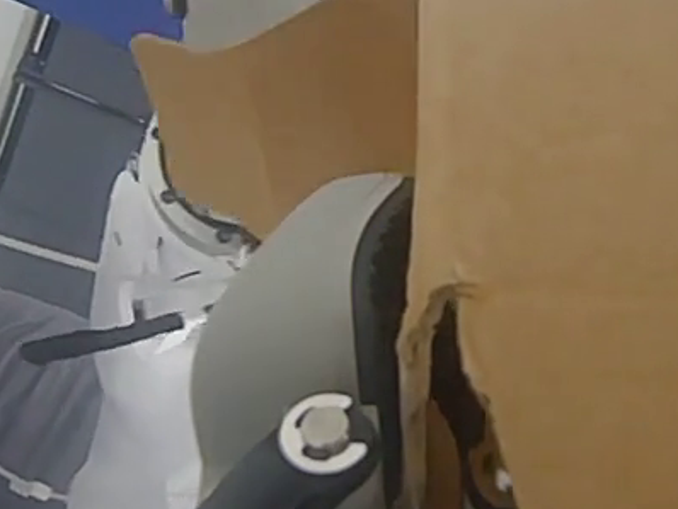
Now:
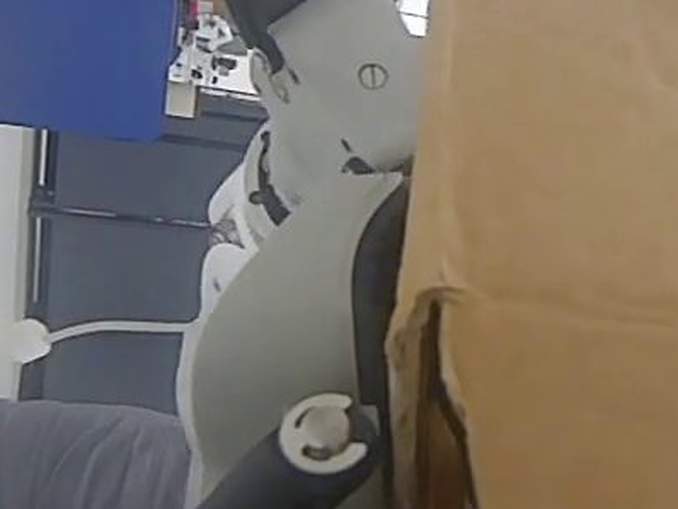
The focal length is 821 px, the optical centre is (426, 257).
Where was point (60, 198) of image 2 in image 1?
[49, 70]
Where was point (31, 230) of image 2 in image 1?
[12, 94]
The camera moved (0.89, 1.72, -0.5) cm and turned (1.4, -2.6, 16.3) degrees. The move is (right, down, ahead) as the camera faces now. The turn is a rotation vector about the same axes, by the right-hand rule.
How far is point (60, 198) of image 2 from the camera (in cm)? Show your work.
Same point in image 1: (49, 70)
Lens distortion: small
With the camera's turn undone = (49, 70) rotated by (-1.4, 2.6, -16.3) degrees = (61, 199)
Shift in x = 61 - 60 = 1 px, too small to triangulate
Depth ≈ 514.7 cm
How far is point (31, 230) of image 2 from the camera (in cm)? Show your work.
Same point in image 1: (12, 94)
Lens distortion: too large to triangulate
Depth ≈ 513.2 cm
